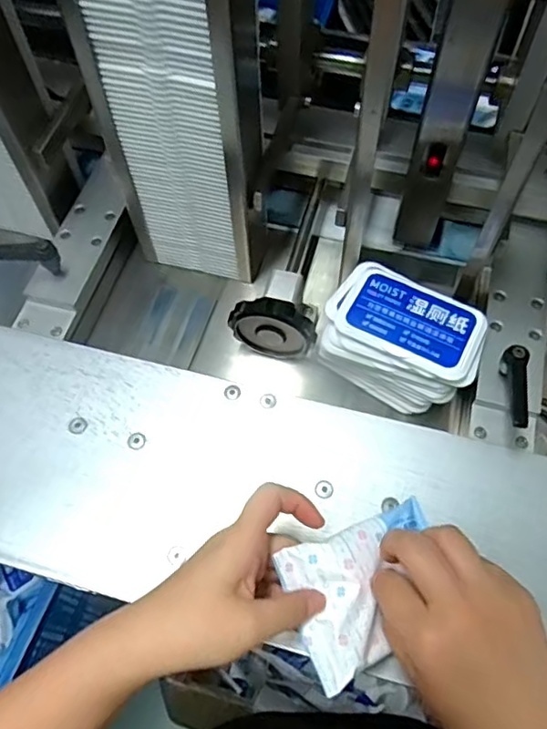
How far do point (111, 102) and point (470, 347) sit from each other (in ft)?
1.077

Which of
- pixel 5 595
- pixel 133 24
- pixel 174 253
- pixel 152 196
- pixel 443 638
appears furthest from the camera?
pixel 5 595

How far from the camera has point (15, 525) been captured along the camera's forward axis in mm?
430

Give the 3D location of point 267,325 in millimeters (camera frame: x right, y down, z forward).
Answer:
(-5, -33, 503)

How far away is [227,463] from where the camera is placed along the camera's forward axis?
1.501ft

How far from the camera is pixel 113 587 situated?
1.359 ft

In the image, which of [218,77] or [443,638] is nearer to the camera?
[443,638]

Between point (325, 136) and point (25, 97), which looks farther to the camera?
point (325, 136)

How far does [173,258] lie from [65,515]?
0.874 ft

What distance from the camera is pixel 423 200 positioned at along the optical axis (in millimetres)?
539

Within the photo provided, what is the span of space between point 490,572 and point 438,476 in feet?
0.387

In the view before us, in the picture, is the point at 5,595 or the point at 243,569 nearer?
the point at 243,569

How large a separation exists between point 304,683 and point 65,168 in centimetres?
89.4

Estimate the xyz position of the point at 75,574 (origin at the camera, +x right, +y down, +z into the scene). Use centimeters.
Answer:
(-13.9, 14.8, 41.1)

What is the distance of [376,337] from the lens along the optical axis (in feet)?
1.519

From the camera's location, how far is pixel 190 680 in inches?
34.91

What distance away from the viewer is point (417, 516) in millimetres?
409

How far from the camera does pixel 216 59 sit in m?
0.375

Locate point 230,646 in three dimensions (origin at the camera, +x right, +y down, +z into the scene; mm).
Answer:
(-23, 149, 309)

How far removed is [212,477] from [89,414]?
0.112 meters

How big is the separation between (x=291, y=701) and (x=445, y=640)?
2.333ft

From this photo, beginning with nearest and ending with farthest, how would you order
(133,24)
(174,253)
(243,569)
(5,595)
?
(243,569), (133,24), (174,253), (5,595)

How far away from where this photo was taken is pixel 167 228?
1.770ft
